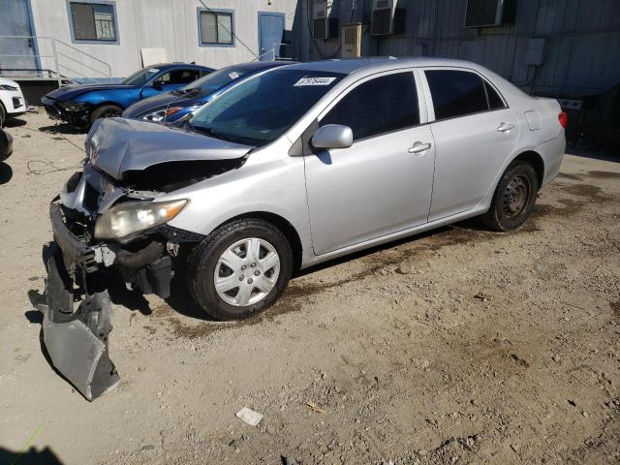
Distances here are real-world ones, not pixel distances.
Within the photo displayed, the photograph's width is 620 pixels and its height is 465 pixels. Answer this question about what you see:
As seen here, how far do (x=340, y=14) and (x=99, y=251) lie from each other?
59.0ft

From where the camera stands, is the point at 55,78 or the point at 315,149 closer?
the point at 315,149

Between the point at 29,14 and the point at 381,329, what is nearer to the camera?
the point at 381,329

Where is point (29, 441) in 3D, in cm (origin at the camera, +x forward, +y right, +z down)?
(247, -135, 101)

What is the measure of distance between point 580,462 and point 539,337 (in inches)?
43.4

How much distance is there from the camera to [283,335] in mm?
3377

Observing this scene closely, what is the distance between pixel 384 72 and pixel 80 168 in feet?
17.7

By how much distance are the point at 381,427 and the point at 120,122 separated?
2966 millimetres

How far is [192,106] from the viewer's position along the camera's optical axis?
7.70 meters

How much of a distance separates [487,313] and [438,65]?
214 cm

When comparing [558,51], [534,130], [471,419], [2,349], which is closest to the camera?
[471,419]

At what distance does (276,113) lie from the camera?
3826mm

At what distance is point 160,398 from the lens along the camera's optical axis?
9.12 feet

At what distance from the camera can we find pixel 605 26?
11.0m

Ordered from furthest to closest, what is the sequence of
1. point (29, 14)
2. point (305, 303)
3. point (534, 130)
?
1. point (29, 14)
2. point (534, 130)
3. point (305, 303)

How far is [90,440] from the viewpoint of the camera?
97.8 inches

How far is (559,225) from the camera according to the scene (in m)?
5.47

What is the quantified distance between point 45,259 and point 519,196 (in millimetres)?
4455

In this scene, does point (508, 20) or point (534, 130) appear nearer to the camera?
point (534, 130)

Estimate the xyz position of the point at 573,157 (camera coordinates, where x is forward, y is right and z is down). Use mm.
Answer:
(9523, 4876, -1392)

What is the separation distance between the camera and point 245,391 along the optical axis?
9.32 feet

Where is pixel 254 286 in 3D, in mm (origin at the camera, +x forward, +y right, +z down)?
(3451, -374, 361)

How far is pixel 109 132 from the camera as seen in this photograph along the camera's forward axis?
3760mm
